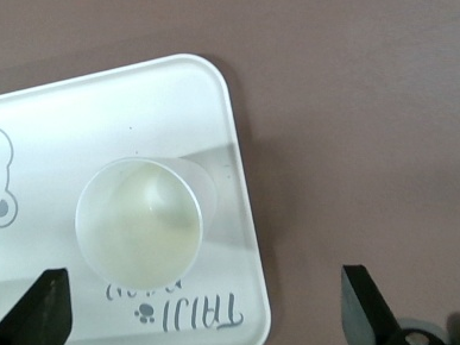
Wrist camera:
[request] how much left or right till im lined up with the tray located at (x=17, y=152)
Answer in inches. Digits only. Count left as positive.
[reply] +6.4
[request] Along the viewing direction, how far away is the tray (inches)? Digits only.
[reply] 14.5
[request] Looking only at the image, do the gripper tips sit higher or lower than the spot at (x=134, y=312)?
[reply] higher
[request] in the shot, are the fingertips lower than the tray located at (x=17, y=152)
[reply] yes
